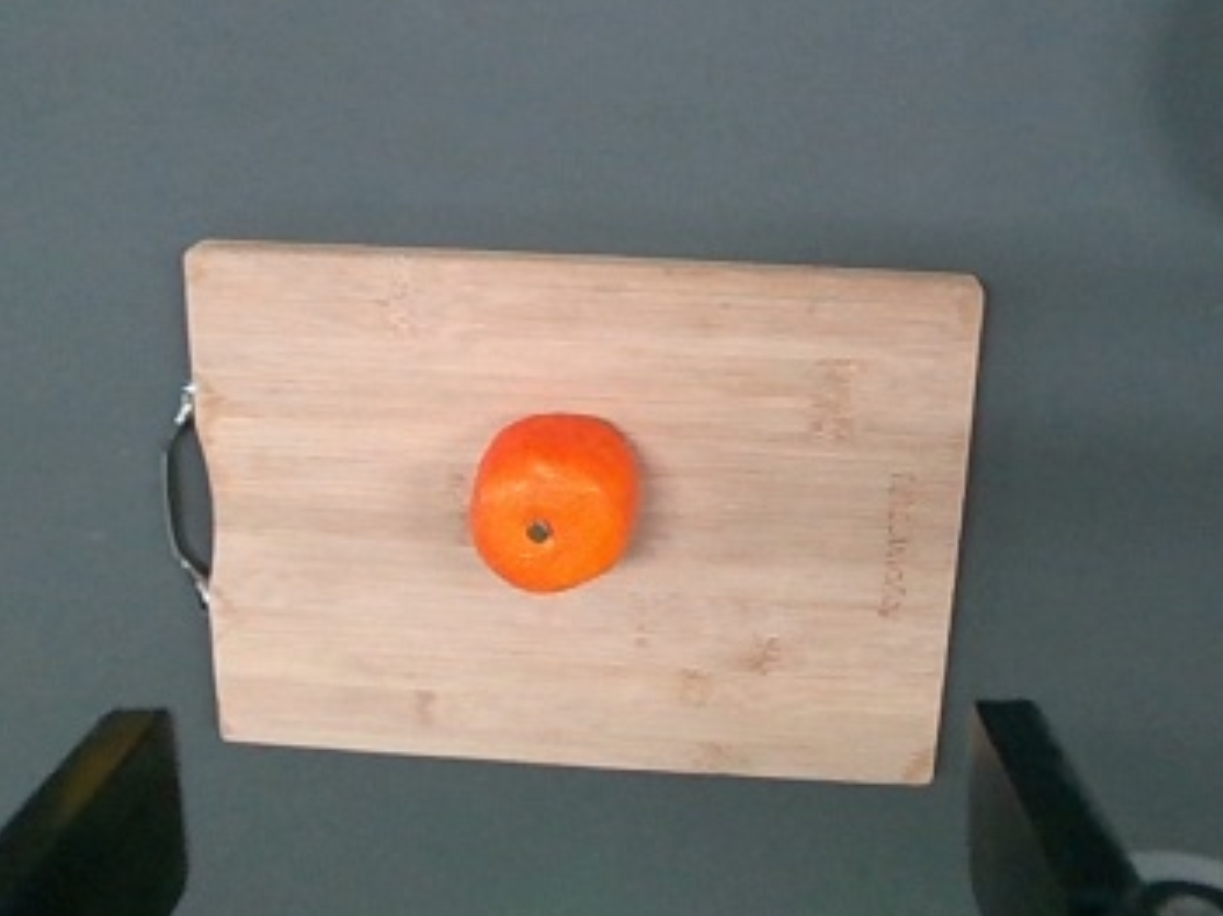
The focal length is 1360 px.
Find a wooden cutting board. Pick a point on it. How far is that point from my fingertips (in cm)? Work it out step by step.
Where the fingertips would meet: at (580, 793), depth ≈ 16.4 cm
Wooden cutting board: at (768, 632), depth ≈ 59.4 cm
Ahead = object depth - fingertip depth = 59.4 - 16.4 = 43.0 cm
Right of the fingertips ≈ 5.6 cm
Down from the fingertips ≈ 9.1 cm
Distance = √(ahead² + right² + down²) = √(43.0² + 5.6² + 9.1²) = 44.3 cm
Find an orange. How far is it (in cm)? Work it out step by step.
Location: (559, 475)
Opposite edges: (555, 416), (555, 590)
Apparent size = 590 - 416 = 174 px
True size ≈ 6.9 cm
Distance from the camera = focal length × true size / apparent size = 1360 × 6.9 / 174 = 53.9 cm
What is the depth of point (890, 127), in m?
0.545
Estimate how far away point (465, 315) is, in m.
0.562
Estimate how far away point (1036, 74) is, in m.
0.536
